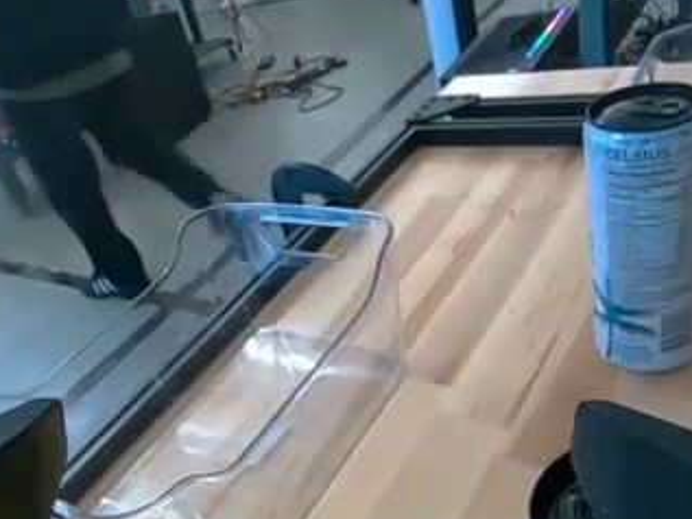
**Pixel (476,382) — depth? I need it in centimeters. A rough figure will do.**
About 45 cm from the camera.

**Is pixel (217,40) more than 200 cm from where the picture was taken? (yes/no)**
Yes.

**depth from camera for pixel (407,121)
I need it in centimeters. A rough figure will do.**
Approximately 79 cm.

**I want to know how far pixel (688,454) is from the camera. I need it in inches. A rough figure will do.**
Estimated at 3 in.

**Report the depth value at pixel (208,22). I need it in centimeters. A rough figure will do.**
About 458 cm.

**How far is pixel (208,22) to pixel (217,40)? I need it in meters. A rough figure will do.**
Roughly 0.19 m in a straight line.

